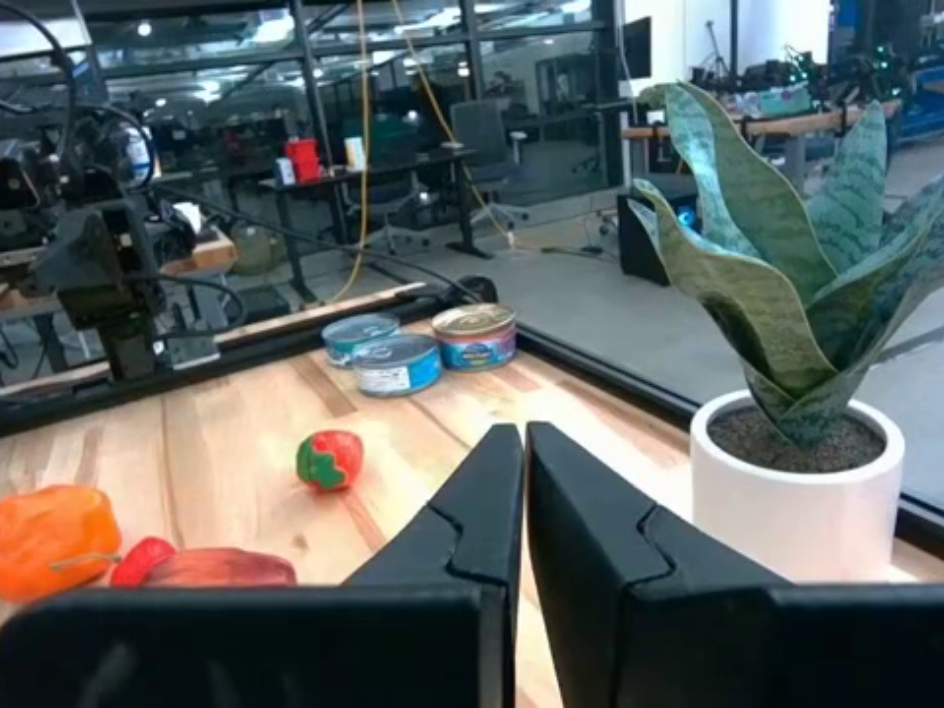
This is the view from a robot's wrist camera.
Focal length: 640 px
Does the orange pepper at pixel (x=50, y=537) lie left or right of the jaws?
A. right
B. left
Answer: B
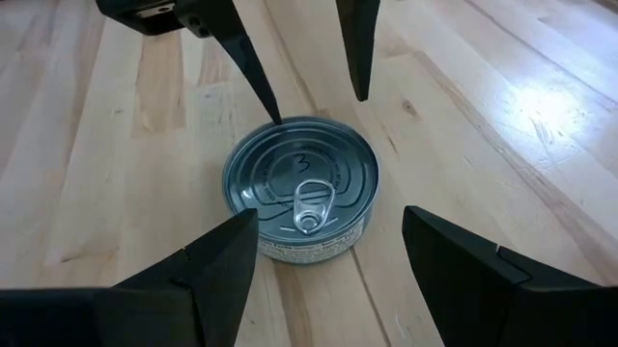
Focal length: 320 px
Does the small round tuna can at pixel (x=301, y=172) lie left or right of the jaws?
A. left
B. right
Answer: A
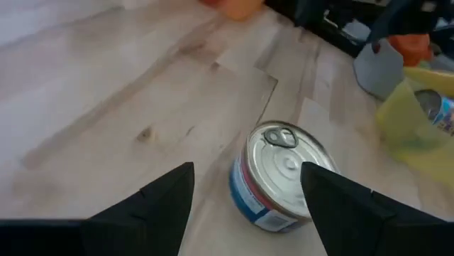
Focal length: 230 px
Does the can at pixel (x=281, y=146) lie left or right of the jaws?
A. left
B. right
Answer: B
